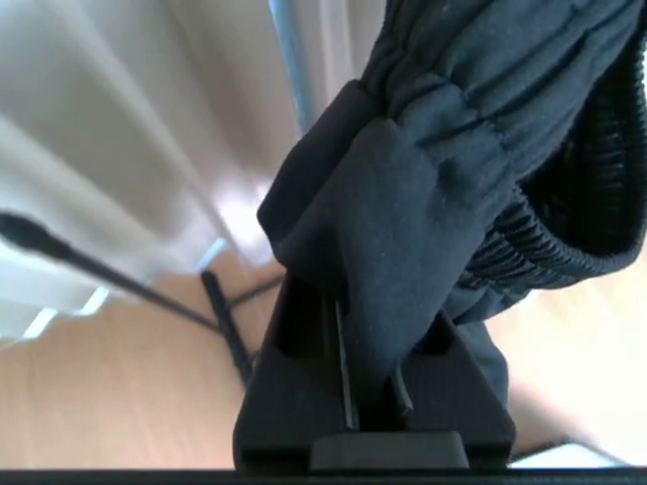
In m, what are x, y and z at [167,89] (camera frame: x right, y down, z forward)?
(-0.245, -0.241, 0.688)

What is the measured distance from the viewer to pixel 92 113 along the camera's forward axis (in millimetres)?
674

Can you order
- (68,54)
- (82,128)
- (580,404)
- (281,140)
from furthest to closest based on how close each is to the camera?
(580,404) → (281,140) → (82,128) → (68,54)

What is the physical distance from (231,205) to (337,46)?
1.454 feet

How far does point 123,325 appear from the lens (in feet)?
4.18

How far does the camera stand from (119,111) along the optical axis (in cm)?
69.7

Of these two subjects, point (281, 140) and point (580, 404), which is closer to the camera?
point (281, 140)

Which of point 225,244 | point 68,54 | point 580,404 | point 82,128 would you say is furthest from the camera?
point 225,244

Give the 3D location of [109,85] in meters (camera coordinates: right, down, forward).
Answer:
(-0.317, -0.233, 0.645)

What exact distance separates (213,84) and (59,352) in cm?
98.0

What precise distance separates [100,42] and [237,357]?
0.84 m

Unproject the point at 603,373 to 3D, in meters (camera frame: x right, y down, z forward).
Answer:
(0.698, 0.329, 1.108)

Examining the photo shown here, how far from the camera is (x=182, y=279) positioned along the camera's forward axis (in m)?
1.30

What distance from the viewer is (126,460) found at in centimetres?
113.4

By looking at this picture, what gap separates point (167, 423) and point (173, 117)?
0.83m

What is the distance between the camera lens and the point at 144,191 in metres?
0.91

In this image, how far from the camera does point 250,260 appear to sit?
1.30 m

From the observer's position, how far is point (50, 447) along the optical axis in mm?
1163

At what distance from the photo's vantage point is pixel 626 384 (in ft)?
3.59

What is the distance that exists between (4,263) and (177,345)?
0.49 m

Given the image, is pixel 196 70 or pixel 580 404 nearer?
pixel 196 70

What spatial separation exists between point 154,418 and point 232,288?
1.321ft

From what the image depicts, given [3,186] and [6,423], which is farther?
[6,423]
